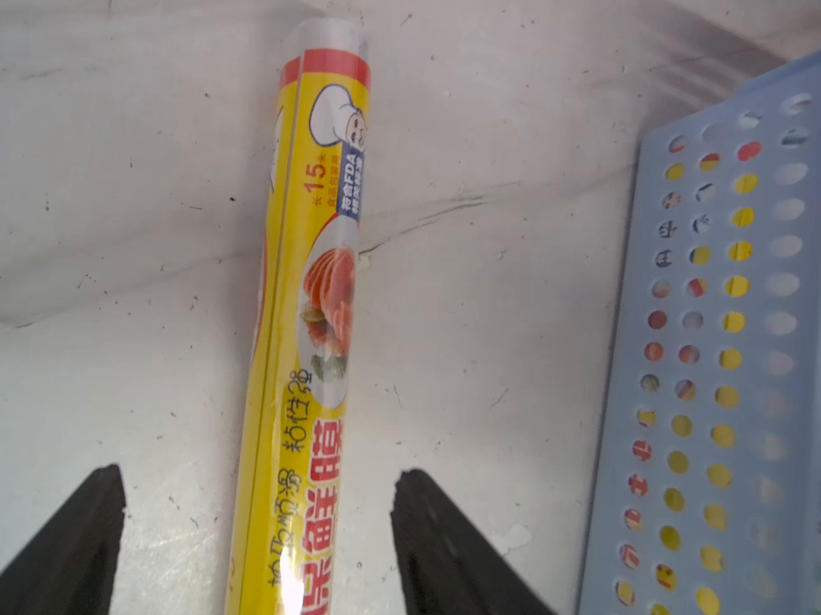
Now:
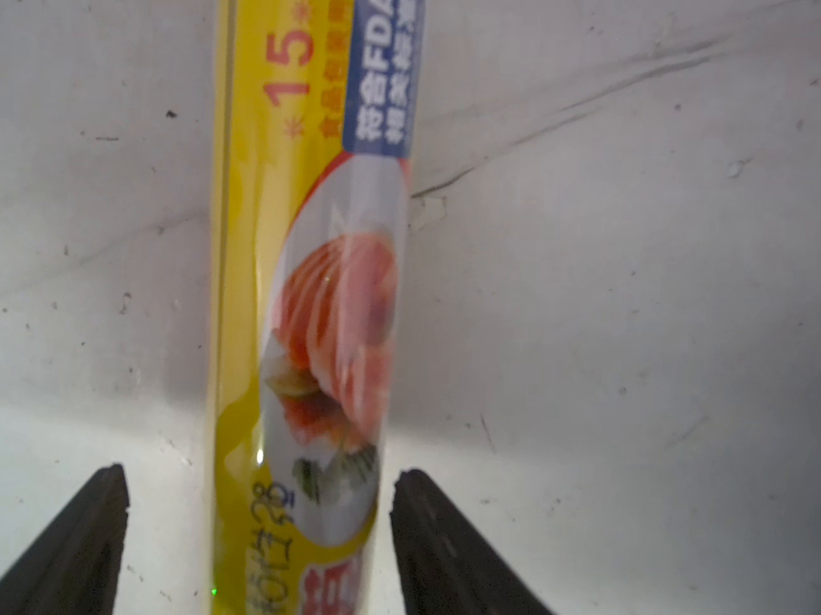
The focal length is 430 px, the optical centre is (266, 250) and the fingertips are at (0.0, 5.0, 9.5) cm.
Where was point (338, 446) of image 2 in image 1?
[332, 350]
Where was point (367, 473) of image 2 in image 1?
[343, 372]
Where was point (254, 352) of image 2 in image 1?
[293, 302]
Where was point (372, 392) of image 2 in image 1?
[346, 328]
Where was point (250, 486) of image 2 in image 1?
[288, 372]
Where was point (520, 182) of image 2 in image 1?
[406, 252]
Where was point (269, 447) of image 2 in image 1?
[300, 350]
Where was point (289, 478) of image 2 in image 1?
[309, 366]
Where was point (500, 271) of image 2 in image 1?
[399, 298]
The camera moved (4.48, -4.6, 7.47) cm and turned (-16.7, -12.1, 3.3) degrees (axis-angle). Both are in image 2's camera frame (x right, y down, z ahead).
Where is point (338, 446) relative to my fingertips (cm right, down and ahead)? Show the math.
In image 1: (332, 350)
Lens distortion: small
With the camera's turn undone = (332, 350) rotated by (16.7, 12.1, -3.3) degrees = (430, 218)
Disparity in y = 218 - 446 = -228 px
Pixels from centre = 218 - 250 = -32 px
Depth = (focal length × move down - pixels from centre × move ahead) / disparity = (430 × (-4.6) - (-32) × 7.47) / (-228) = (-1978 - (-239.04)) / (-228) = -1738.96 / (-228) = 7.6 cm
Right of the camera ≈ 1.3 cm
Down from the camera ≈ 3.3 cm
From the fingertips = (right, down, depth) - fingertips = (1.3, 3.3, 7.6) - (0.0, 5.0, 9.5) = (1.3, -1.7, -1.9) cm
Between the fingers? no
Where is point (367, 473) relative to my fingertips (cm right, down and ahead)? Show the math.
In image 1: (343, 372)
Lens distortion: small
With the camera's turn undone = (343, 372) rotated by (16.7, 12.1, -3.3) degrees = (441, 239)
Disparity in y = 239 - 473 = -234 px
Pixels from centre = 239 - 250 = -11 px
Depth = (focal length × move down - pixels from centre × move ahead) / disparity = (430 × (-4.6) - (-11) × 7.47) / (-234) = (-1978 - (-82.17)) / (-234) = -1895.83 / (-234) = 8.1 cm
Right of the camera ≈ 1.9 cm
Down from the camera ≈ 3.9 cm
From the fingertips = (right, down, depth) - fingertips = (1.9, 3.9, 8.1) - (0.0, 5.0, 9.5) = (1.9, -1.1, -1.4) cm
Between the fingers? maybe
